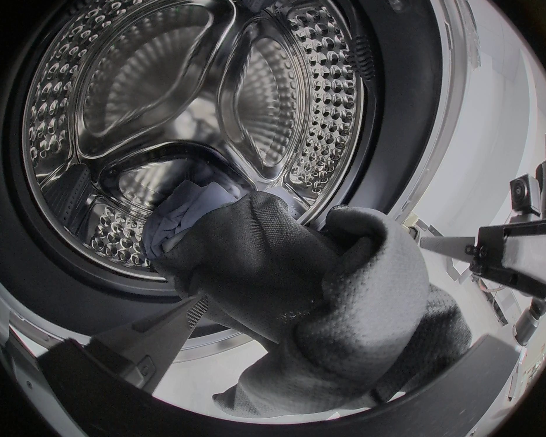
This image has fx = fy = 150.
Question: Could you estimate how far the spot at pixel (x=169, y=213) is from the camera? No need to be exact. Tell me briefly.
Answer: I'd say 261 mm.

Question: How far do you reckon the spot at pixel (x=149, y=121) is from the spot at pixel (x=165, y=142)? No need to be exact. Tell me briefly.
Answer: The distance is about 51 mm.

Question: What's the range from the camera to the drum at (x=170, y=99)? No need to be exact. Tell me briefly.
Answer: 178 mm, roughly.

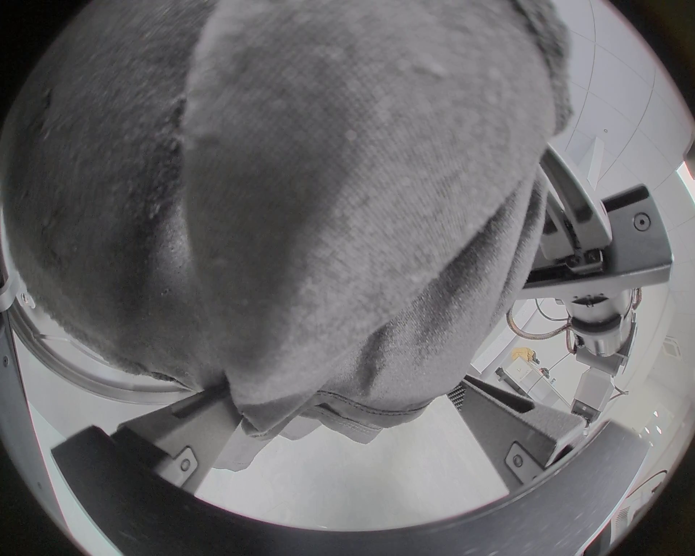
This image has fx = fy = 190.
Question: Could you estimate how far the spot at pixel (x=509, y=365) is from the camera? No need to be exact. Tell me briefly.
Answer: I'd say 1598 mm.

Question: How far do you reckon the spot at pixel (x=501, y=336) is from the spot at pixel (x=509, y=365)? No need to be exact. Tell me briefly.
Answer: The distance is about 802 mm.

Question: What's the range from the camera to the spot at pixel (x=501, y=336)? No need to be exact. Tell me briefly.
Answer: 1288 mm, roughly.

